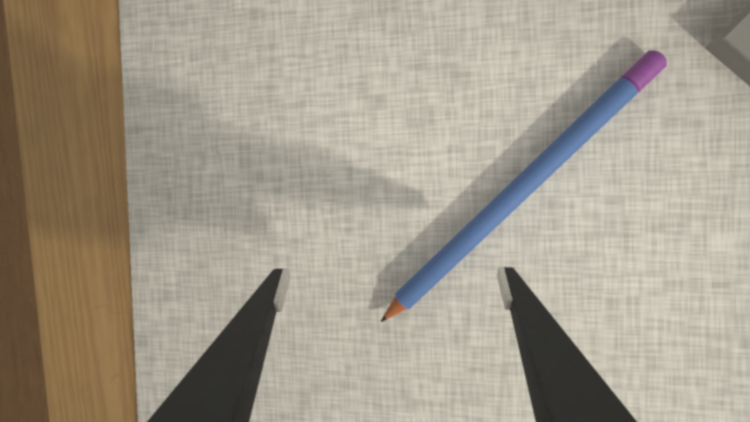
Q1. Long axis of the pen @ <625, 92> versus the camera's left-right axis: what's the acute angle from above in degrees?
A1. 45°

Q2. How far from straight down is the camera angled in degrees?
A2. 14°

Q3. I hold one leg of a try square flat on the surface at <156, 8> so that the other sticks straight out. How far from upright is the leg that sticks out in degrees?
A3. 0°

